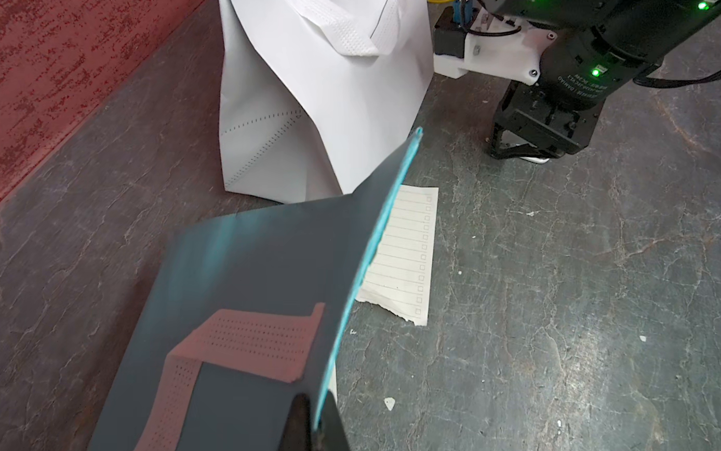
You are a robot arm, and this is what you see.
Range to the point at [1, 42]?
Answer: 314 millimeters
If I'm looking through this camera, how far away is the point at [553, 374]?
Answer: 315 millimeters
Compute the depth of the point at [570, 434] in camera coordinates.
Answer: 299 millimeters
